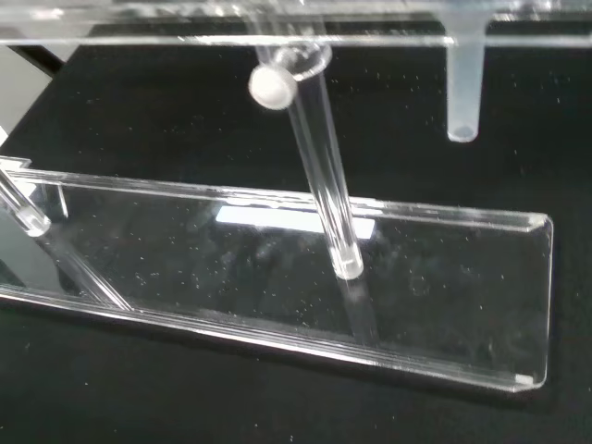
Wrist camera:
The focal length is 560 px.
Query: What distance separates the point at 138,85 from the camera in cm?
Result: Maybe 45.9 centimeters.
Query: Camera-to-point at 284,374 range in cm?
Result: Roughly 28.1 centimeters.
Query: Could you estimate how far the point at 561,362 is from the camera in cm?
Result: 25.7 centimeters from the camera.
Query: Which object lies further away from the lens, the point at 394,372 or the point at 91,200?
Result: Looks like the point at 91,200.
Query: For my depth test, please say which of the point at 82,39 and the point at 395,228 is the farther object.
Result: I'd go with the point at 395,228.
